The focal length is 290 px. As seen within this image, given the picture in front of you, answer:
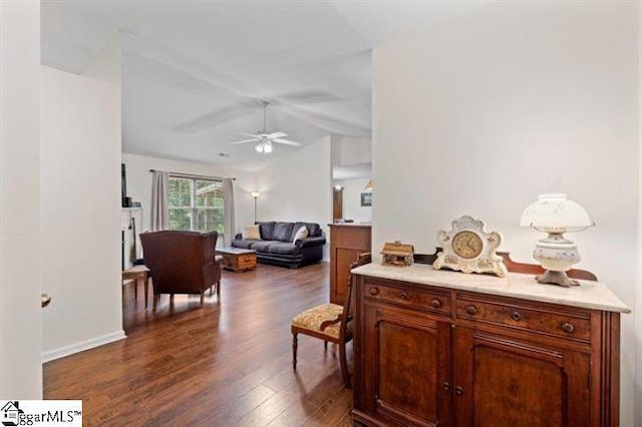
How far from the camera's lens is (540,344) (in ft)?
4.24

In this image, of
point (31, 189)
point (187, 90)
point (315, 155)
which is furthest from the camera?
point (315, 155)

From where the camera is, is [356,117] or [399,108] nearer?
[399,108]

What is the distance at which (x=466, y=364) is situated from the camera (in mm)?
1457

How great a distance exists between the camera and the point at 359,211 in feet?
31.5

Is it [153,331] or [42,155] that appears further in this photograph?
[153,331]

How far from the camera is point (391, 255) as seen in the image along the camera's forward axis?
1.95m

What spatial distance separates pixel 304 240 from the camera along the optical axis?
22.2 feet

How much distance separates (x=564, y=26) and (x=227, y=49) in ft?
8.45

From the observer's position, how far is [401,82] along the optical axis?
2.26 metres

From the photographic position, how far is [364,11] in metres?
2.05

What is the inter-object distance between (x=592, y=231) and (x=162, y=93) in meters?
5.08

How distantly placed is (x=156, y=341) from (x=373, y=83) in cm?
309

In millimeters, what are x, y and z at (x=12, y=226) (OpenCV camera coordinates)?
(-747, 30, 714)

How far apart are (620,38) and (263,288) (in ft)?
15.3

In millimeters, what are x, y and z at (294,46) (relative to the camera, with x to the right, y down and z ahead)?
(-233, -1462, 2578)

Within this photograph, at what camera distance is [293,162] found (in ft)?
26.1

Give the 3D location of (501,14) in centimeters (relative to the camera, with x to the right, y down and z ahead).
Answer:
(113, -125, 185)

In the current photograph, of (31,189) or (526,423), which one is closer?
(31,189)

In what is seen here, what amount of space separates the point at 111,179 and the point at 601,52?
3793mm

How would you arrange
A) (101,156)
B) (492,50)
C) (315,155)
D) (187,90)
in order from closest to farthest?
1. (492,50)
2. (101,156)
3. (187,90)
4. (315,155)

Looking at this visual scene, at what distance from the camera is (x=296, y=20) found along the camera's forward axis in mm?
2223

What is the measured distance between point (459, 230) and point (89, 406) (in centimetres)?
261
